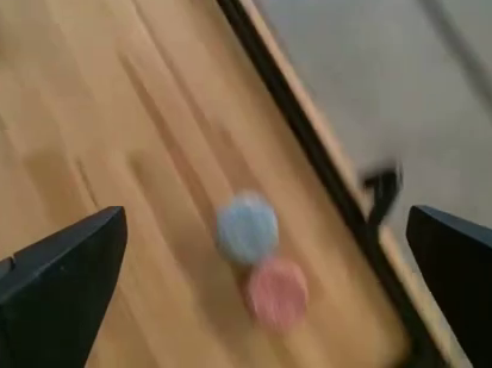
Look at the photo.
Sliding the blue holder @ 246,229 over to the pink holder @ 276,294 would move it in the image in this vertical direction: down.
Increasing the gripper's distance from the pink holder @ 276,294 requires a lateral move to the left.
